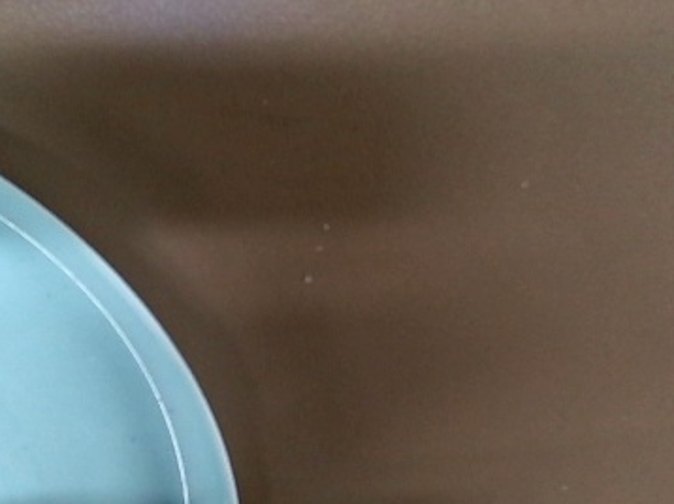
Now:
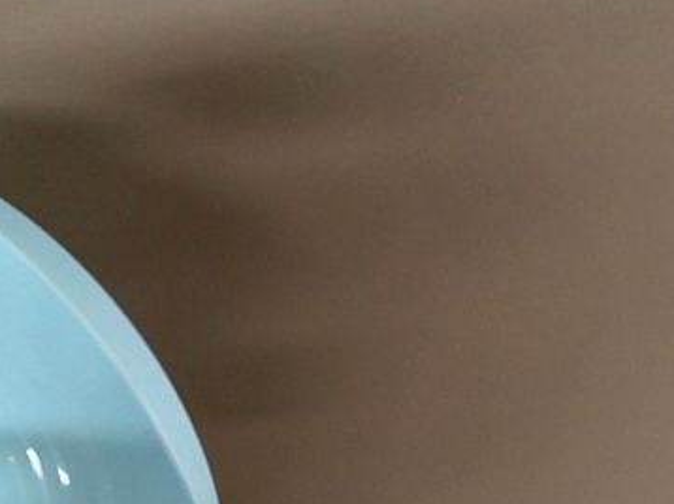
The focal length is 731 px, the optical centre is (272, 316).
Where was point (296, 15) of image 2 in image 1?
[230, 8]
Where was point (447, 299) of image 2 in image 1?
out of view
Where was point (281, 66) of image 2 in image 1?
[197, 100]
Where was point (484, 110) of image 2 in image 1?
[564, 212]
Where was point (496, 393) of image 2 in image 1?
out of view
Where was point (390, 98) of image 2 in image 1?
[396, 177]
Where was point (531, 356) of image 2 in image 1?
out of view
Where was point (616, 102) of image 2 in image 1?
out of view
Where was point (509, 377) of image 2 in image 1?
out of view
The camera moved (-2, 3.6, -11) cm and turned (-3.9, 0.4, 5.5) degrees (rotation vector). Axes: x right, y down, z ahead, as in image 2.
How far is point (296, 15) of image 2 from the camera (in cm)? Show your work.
In image 1: (230, 8)
Lens distortion: small
With the camera's turn undone = (230, 8) rotated by (3.9, -0.4, -5.5) degrees = (191, -47)
Disparity in x = 191 - 296 = -105 px
Pixels from centre = 191 - 272 = -81 px
Depth = (focal length * move right - pixels from centre * move ahead) / disparity = (731 * (-2) - (-81) * (-11)) / (-105) = (-1462 - 891) / (-105) = -2353 / (-105) = 22.4 cm
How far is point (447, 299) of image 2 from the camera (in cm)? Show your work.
In image 1: out of view, so can't triangulate
Estimated depth: about 27.4 cm
